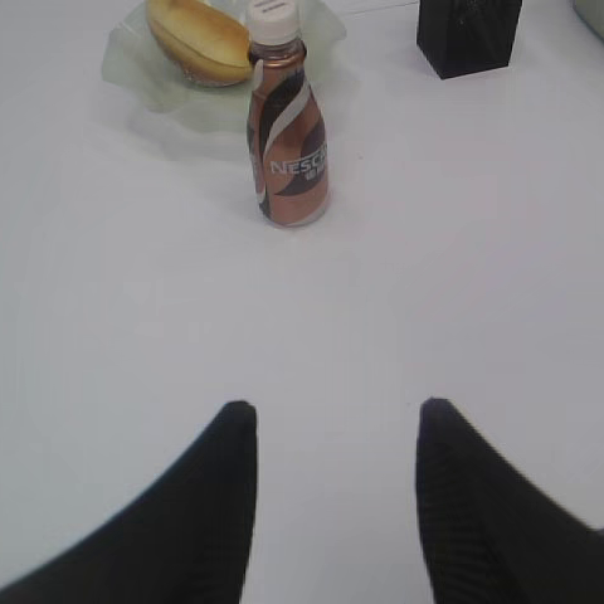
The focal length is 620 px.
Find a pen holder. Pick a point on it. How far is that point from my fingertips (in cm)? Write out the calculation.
Where the fingertips would meet: at (340, 464), depth ≈ 12.0 cm
Pen holder: at (471, 37), depth ≈ 57.3 cm
Ahead = object depth - fingertip depth = 57.3 - 12.0 = 45.3 cm
Right of the fingertips ≈ 13.1 cm
Down from the fingertips ≈ -26.0 cm
Distance = √(ahead² + right² + down²) = √(45.3² + 13.1² + (-26.0)²) = 53.8 cm
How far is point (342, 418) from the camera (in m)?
0.375
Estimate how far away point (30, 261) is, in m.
0.467
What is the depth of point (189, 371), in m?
0.400
